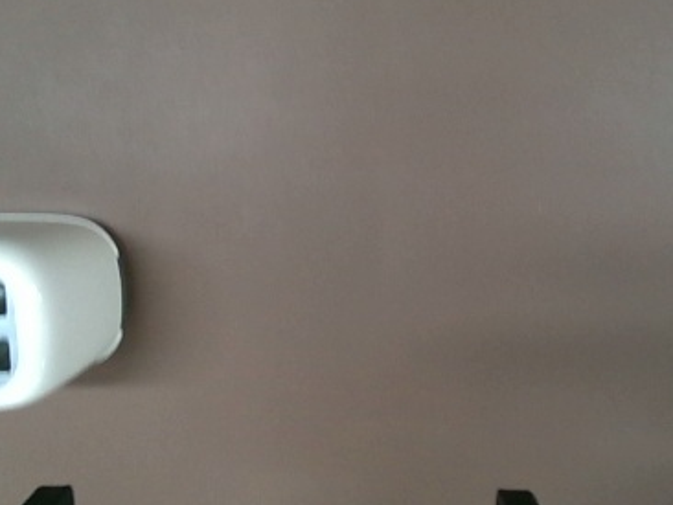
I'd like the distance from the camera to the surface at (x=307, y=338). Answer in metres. 0.653
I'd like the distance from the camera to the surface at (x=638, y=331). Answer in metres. 0.639
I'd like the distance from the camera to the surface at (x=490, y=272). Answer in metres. 0.638
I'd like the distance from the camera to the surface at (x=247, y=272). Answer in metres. 0.648
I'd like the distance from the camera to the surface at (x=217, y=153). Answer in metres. 0.636
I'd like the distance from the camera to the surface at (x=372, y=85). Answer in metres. 0.622
